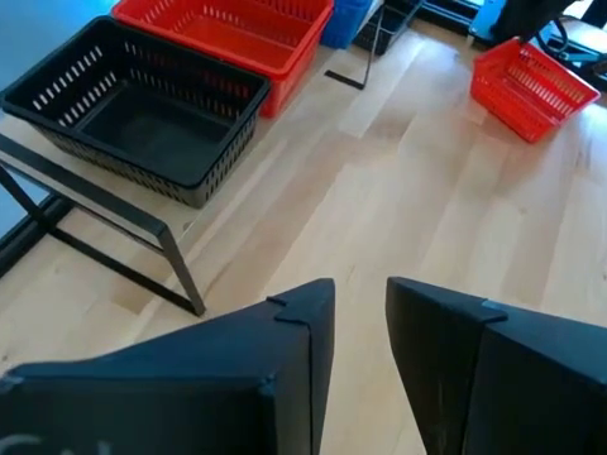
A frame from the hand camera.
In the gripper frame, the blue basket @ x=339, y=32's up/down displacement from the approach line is eleven centimetres up.
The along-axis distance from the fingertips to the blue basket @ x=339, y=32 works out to thirty-seven centimetres.
